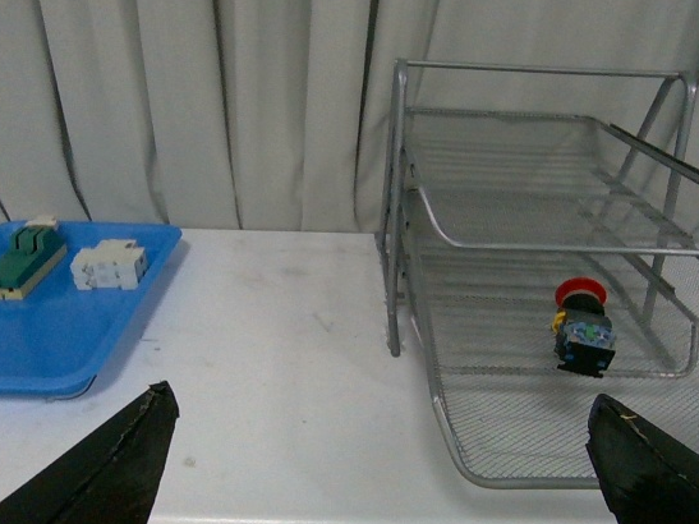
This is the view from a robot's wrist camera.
Pick the nearer of pixel [355, 200] and pixel [224, 467]. Return JSON.
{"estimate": "pixel [224, 467]"}
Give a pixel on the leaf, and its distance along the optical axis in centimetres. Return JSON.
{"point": null, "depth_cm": null}
Note to self: check how much farther pixel [81, 212] is from the camera than pixel [23, 418]. Answer in centimetres. Return JSON.
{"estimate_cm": 30.0}
how far between the green-and-cream block located at [23, 262] and pixel [400, 355]
Answer in centimetres. Return JSON.
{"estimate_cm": 45.3}
Can you see the button? Return JSON.
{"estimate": true}
